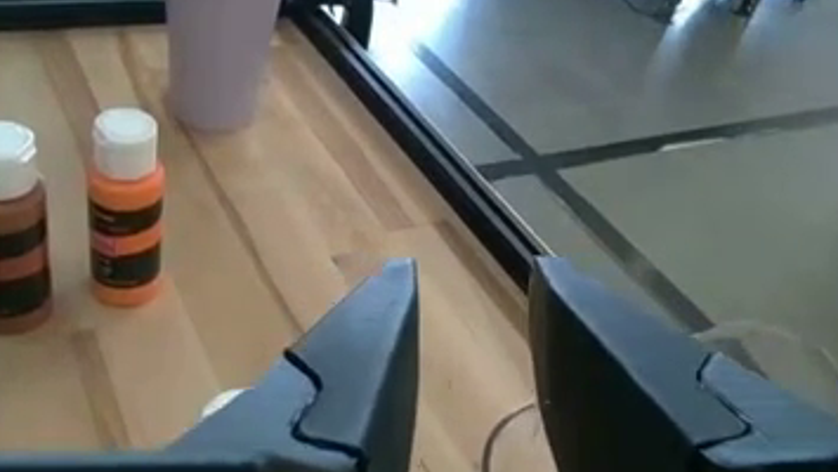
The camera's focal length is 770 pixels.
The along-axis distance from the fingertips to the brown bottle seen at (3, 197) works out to 0.19 meters.
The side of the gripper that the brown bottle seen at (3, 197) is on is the left.
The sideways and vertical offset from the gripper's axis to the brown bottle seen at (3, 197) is 0.18 meters left and 0.07 meters down.
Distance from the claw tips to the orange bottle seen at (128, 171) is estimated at 0.27 meters.
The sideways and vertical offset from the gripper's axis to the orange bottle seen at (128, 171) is 0.14 meters left and 0.07 meters down.
